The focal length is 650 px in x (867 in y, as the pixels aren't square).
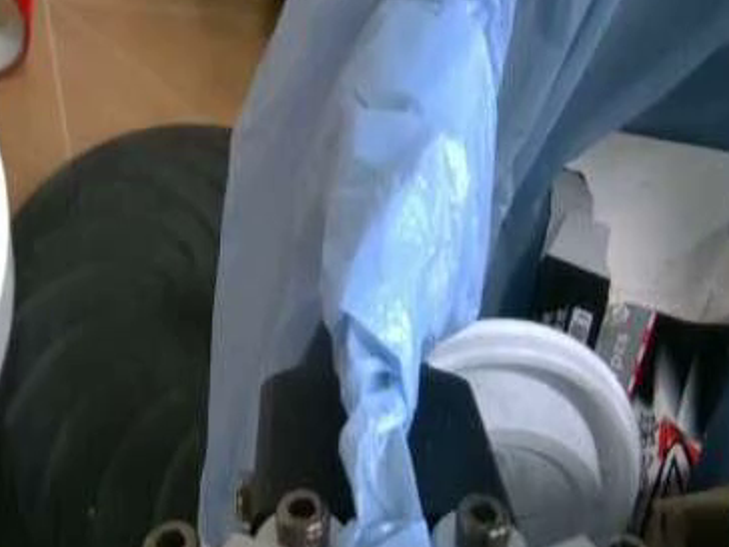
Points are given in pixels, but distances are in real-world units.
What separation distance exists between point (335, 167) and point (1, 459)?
34.8 cm

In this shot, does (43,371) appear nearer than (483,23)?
No

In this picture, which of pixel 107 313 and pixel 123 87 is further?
pixel 123 87

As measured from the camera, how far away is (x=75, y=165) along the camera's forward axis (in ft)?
1.678

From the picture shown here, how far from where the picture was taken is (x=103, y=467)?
39.1 centimetres

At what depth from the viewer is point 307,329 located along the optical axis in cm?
13.3

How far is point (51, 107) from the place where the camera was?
0.566 meters

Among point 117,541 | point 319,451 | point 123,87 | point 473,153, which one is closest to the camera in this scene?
point 319,451

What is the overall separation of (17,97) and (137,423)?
0.941 ft

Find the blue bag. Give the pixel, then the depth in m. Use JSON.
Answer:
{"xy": [377, 273], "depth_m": 0.115}

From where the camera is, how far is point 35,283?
1.431ft

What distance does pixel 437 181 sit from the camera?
0.416 ft

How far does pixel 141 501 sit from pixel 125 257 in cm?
14.8

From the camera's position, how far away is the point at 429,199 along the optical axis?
0.412 ft

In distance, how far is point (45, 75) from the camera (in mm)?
582

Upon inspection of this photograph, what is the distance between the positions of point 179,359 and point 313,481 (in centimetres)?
35.9

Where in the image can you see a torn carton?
[657,233]

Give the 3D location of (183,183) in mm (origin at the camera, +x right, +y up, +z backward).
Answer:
(-152, 55, -532)

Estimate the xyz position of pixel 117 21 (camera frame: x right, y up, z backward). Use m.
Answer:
(-0.255, 0.193, -0.658)

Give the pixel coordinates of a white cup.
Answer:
[537, 423]
